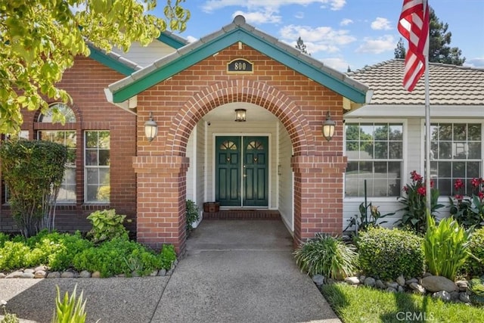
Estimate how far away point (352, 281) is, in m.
4.682
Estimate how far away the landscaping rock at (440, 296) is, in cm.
430.9
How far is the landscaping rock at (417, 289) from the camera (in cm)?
455.1
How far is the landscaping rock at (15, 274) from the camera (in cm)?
484.4
